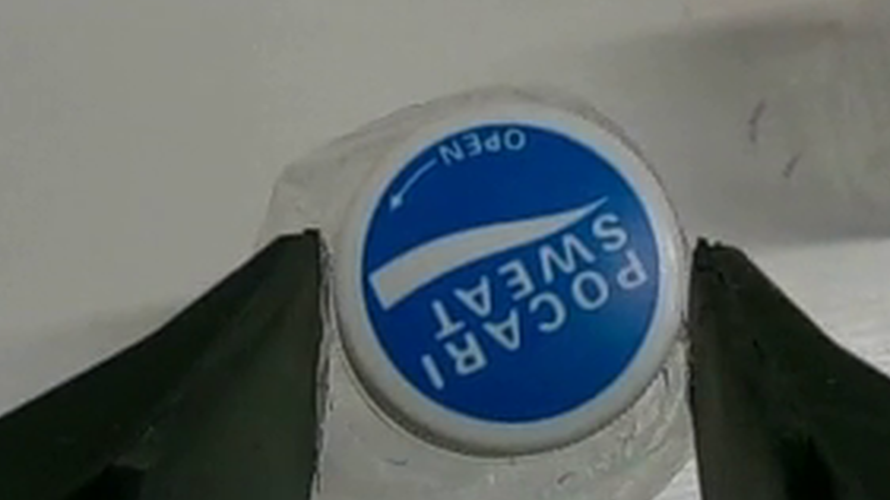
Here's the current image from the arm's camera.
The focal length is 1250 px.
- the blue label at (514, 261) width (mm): 32
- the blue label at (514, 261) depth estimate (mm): 133
